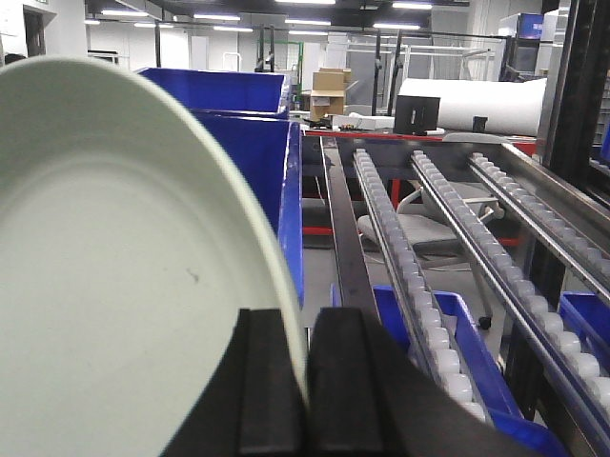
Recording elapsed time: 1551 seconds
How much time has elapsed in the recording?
1551 seconds
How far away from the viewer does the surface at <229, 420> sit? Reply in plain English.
I'd say 8.0 centimetres.
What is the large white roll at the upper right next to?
It is next to a small black box-like object on its left.
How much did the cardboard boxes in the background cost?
Can't tell from the photo
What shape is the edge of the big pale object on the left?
Curved, like part of an oval
